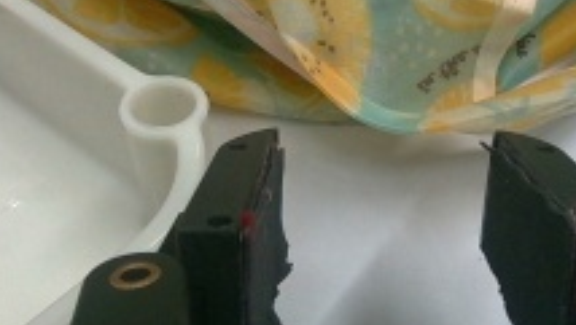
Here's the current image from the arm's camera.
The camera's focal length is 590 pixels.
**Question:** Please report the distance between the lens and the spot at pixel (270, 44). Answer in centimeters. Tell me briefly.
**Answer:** Roughly 12.4cm from the viewpoint.

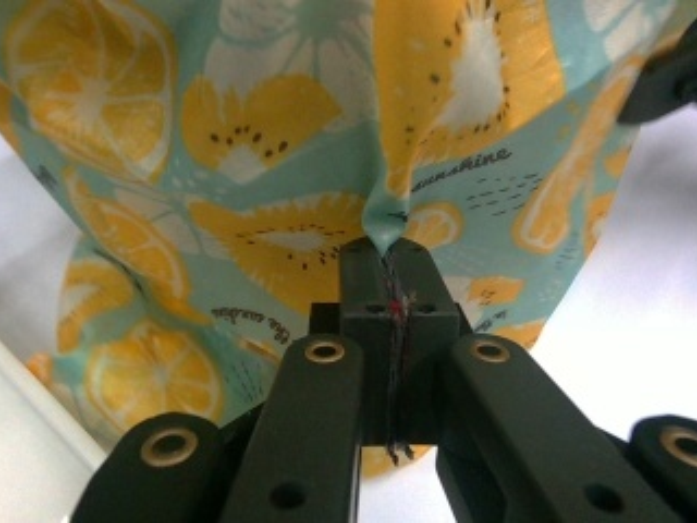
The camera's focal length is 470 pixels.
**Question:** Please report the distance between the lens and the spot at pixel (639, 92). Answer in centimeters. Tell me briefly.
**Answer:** Roughly 17.8cm from the viewpoint.

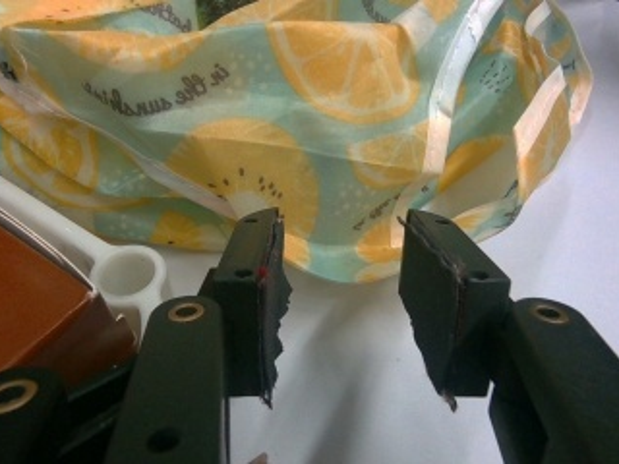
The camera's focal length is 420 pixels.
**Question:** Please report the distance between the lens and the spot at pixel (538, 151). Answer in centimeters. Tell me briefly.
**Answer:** Roughly 11.0cm from the viewpoint.

